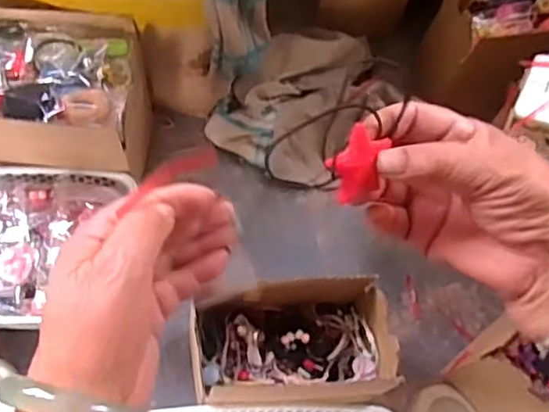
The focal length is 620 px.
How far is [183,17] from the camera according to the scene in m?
0.708

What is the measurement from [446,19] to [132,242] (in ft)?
2.369

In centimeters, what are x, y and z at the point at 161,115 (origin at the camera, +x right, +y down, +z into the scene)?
(-17.2, -13.5, 90.6)

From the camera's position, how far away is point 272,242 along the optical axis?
93.9cm

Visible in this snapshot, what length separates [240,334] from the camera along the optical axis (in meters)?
0.706

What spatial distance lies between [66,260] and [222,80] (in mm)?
563

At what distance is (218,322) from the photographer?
71.9cm

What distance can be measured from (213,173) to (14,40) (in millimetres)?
342

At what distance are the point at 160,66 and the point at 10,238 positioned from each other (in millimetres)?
292

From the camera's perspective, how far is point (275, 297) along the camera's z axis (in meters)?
0.689

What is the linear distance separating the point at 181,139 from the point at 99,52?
261 millimetres

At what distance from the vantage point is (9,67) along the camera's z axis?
2.190 feet

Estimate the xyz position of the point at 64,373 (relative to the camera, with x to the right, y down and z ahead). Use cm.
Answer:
(-8.7, 6.9, 24.5)

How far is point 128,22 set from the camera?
70.5cm

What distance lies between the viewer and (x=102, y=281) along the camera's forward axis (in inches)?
9.87

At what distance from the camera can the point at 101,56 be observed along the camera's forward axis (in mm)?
684

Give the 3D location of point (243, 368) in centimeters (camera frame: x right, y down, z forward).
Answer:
(-3.9, 18.3, 70.2)
